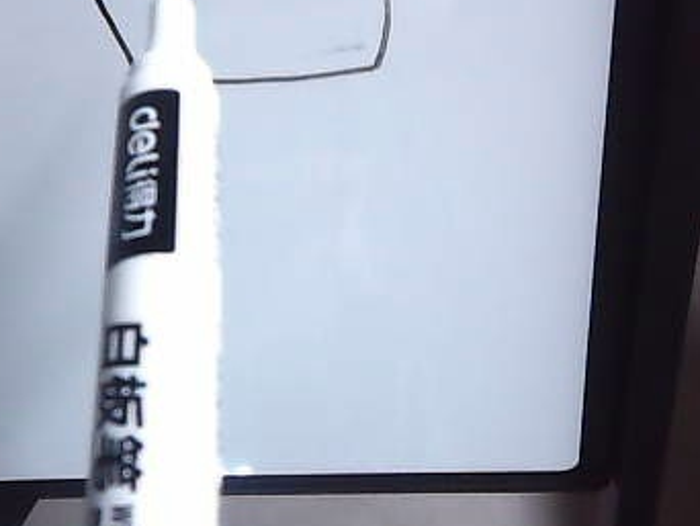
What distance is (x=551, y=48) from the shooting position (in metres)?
0.373

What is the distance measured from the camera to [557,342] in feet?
1.529

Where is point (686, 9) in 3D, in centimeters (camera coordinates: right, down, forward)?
(11.6, -8.8, 34.6)

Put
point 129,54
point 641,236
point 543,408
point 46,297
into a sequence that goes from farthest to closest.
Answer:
point 543,408 → point 46,297 → point 641,236 → point 129,54

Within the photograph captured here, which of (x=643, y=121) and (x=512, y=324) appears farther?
(x=512, y=324)

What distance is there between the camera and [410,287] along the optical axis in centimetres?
44.4

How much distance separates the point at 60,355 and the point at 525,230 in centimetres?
24.1

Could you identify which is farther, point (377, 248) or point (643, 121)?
point (377, 248)

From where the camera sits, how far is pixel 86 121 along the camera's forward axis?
38.9 centimetres

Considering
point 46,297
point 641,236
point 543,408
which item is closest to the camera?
point 641,236

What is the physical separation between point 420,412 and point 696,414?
3.502 feet

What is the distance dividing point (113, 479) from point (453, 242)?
340 mm

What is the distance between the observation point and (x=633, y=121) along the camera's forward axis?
0.386m

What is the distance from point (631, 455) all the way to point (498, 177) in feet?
0.578

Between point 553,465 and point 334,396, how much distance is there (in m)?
0.128

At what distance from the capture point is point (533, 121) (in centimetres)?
39.3

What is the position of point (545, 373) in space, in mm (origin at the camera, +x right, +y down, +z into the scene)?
(97, 55, 478)

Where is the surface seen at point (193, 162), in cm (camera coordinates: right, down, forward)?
(-2.1, -1.3, 12.3)

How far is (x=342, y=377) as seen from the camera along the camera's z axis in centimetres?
48.0

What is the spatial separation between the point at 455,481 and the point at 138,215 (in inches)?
17.22

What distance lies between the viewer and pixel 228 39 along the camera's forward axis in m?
0.367

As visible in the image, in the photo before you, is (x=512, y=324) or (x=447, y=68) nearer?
(x=447, y=68)

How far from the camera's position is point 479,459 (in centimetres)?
51.6
